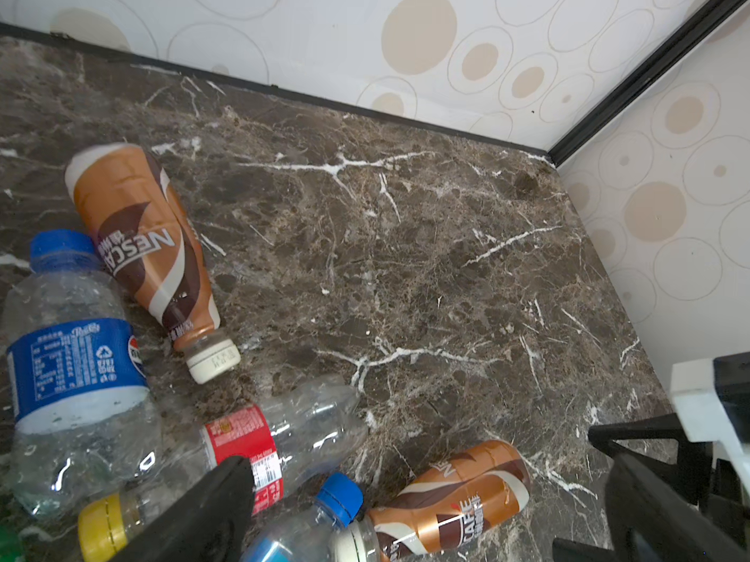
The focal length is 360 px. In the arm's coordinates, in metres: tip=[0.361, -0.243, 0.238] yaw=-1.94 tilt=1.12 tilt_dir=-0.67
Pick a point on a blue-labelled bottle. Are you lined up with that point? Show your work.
Blue-labelled bottle: at (71, 364)
Spot straight below the gripper: (273, 504)
Gap right in the image: about -0.120 m
Gap up in the image: about 0.061 m
Image right, in the arm's axes = (cos(yaw), sin(yaw)) = (cos(-1.94), sin(-1.94)) = (-0.361, -0.933)
Image up, in the arm's axes = (-sin(yaw), cos(yaw)) = (0.933, -0.361)
Move = gap right * image right + gap up * image up = -0.120 * (-0.361, -0.933) + 0.061 * (0.933, -0.361) = (0.100, 0.090) m
Goal = tip + move = (0.361, -0.243) + (0.100, 0.090) = (0.461, -0.153) m
Length of the move = sqrt(0.100^2 + 0.090^2) = 0.135 m
Lined up (within 0.02 m)? 0.135 >= 0.02, so no
